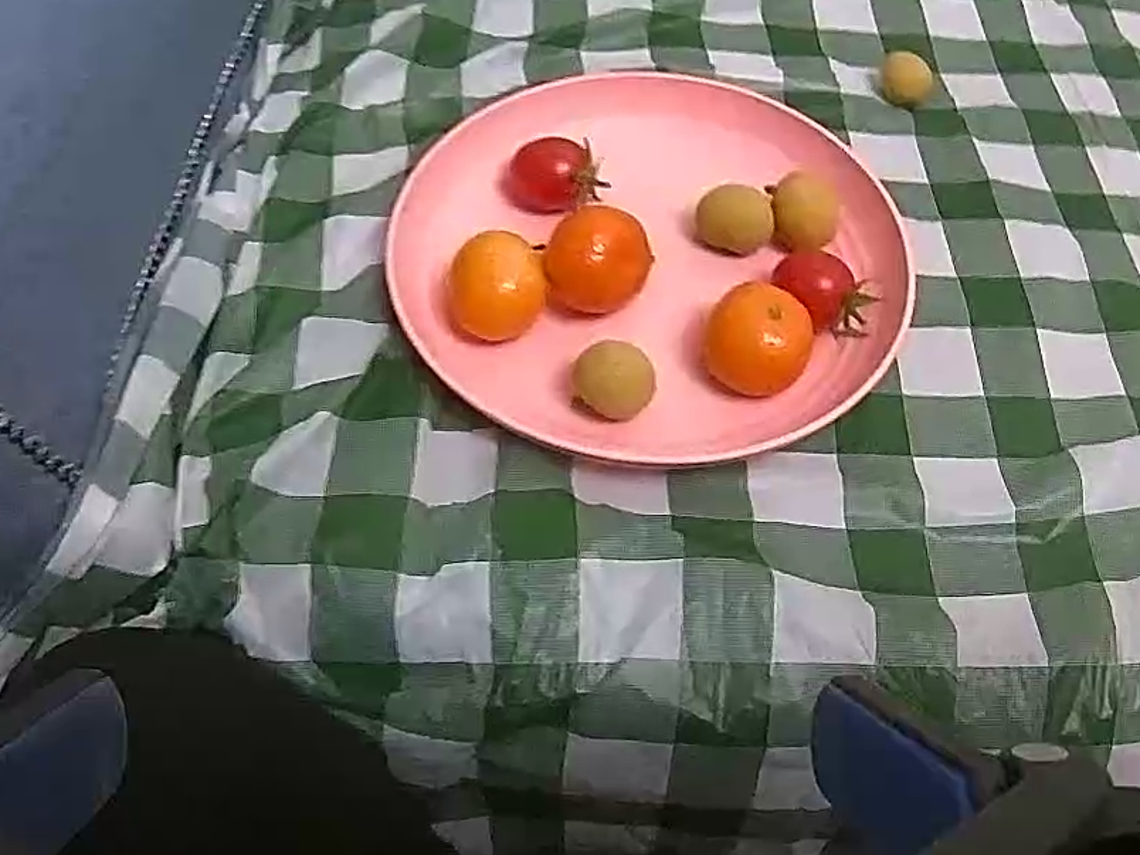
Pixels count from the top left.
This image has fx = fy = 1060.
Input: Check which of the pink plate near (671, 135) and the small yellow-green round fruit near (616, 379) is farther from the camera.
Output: pink plate
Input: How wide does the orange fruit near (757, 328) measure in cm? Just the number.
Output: 3.8
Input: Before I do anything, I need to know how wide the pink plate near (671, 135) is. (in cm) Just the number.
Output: 20.2
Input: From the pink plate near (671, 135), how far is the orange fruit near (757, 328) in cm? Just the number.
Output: 12.9
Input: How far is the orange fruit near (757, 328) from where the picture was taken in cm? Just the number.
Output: 35.6
